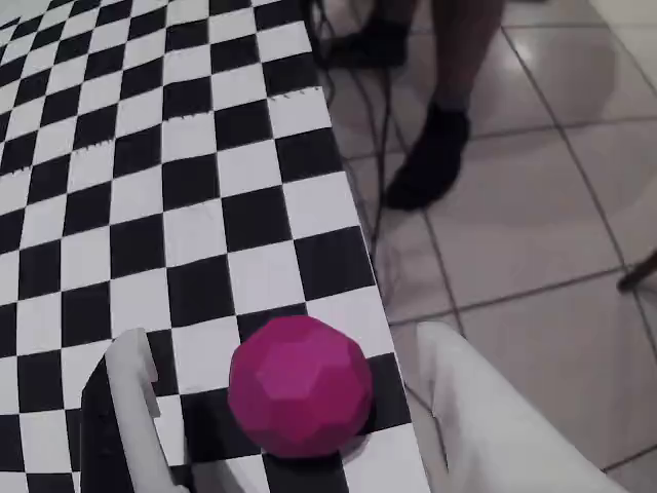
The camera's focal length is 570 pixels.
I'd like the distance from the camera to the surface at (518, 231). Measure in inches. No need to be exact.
Estimated at 38 in.
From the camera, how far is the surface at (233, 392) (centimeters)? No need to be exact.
12 cm from the camera.
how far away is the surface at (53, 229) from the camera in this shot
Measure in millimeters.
About 169 mm.
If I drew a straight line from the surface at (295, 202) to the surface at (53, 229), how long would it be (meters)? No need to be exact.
roughly 0.09 m
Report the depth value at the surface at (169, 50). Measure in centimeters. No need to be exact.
Roughly 21 cm from the viewpoint.
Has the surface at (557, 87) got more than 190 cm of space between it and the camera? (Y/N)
N
